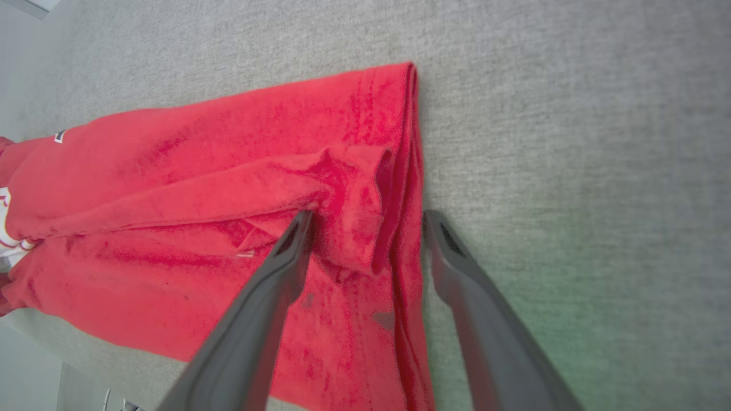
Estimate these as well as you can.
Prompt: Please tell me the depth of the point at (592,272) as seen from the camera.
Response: 8.1 centimetres

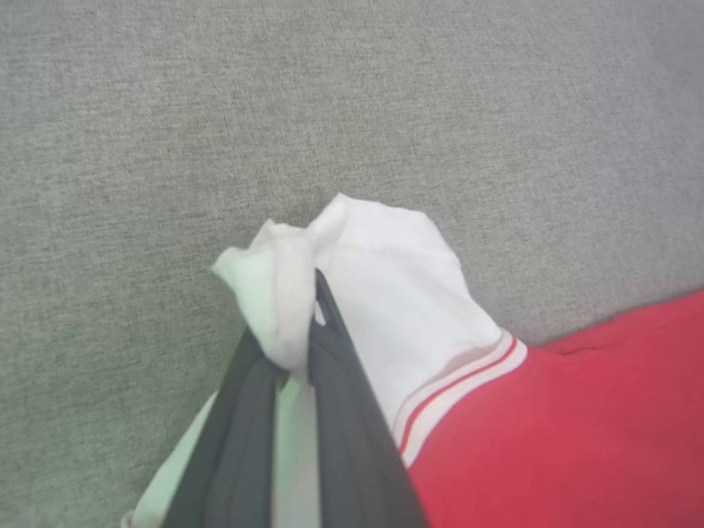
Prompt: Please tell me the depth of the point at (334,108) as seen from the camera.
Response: 15.8 centimetres

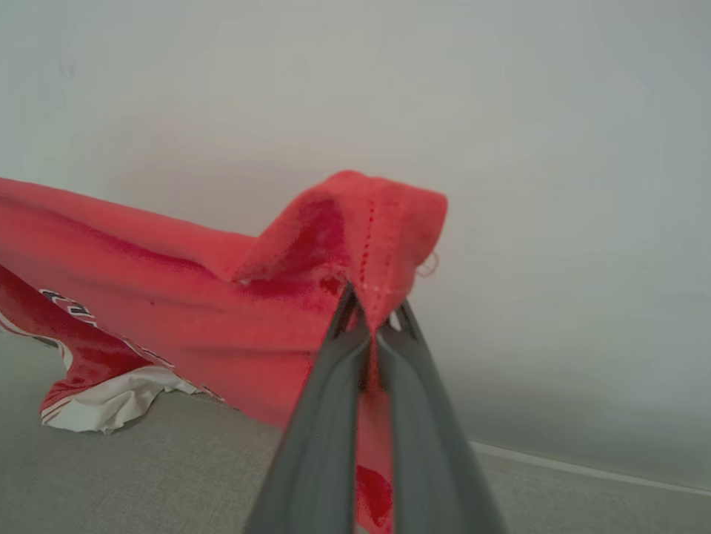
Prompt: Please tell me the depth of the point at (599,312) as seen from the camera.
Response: 31.7 centimetres

